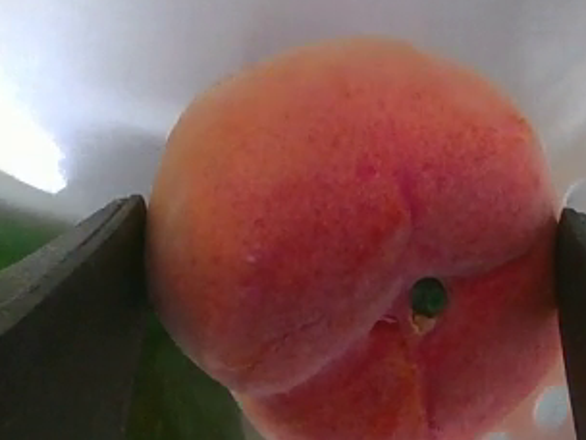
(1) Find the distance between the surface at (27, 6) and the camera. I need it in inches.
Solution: approximately 7.4 in
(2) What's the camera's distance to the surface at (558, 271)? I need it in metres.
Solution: approximately 0.137 m
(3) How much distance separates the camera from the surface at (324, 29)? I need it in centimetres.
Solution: approximately 19.0 cm
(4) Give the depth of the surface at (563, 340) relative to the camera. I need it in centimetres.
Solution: approximately 13.6 cm
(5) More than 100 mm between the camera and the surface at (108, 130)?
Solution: yes
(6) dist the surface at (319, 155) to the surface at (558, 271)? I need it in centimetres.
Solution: approximately 4.7 cm
